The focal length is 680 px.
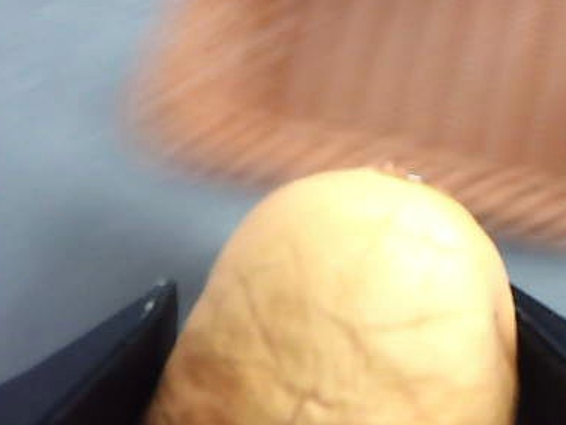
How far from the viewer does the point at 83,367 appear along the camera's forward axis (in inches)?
3.91

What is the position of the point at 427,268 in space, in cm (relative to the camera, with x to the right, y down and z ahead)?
(2.0, 0.8, 9.2)

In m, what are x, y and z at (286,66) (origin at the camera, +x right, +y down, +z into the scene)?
(0.002, -0.092, 0.427)

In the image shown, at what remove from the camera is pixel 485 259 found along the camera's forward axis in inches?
3.96

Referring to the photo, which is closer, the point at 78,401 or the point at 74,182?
the point at 78,401

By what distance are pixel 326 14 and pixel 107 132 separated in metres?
0.18

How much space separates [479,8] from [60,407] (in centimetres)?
35.2

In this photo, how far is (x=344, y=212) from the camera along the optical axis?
9.8 centimetres

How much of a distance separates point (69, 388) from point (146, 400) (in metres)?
0.03

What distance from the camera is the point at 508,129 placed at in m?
0.36

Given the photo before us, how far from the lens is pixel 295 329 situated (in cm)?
9.1

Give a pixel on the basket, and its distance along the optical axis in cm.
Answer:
(439, 45), 37.8 cm

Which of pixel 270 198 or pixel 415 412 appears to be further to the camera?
pixel 270 198

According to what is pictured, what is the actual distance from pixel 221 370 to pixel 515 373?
0.04m

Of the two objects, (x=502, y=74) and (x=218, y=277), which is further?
(x=502, y=74)

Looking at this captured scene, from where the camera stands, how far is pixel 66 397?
9.3cm

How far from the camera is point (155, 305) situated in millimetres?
122

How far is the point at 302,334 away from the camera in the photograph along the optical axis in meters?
0.09

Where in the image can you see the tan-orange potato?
(341, 352)
